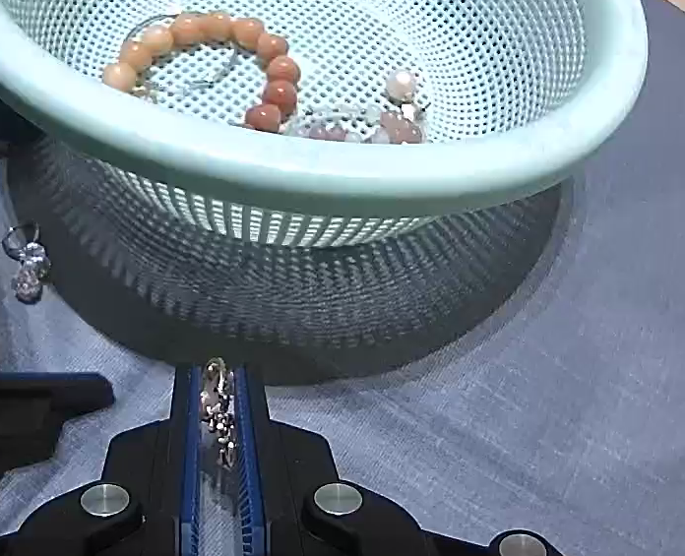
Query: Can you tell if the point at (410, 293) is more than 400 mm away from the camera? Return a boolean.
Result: False
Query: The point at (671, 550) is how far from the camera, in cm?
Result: ~15.7 cm.
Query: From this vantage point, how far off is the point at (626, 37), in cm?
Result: ~14.3 cm.
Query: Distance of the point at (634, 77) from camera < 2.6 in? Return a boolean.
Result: False
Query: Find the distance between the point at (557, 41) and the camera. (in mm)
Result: ~178 mm.
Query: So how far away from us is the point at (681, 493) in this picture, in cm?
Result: ~16.6 cm.
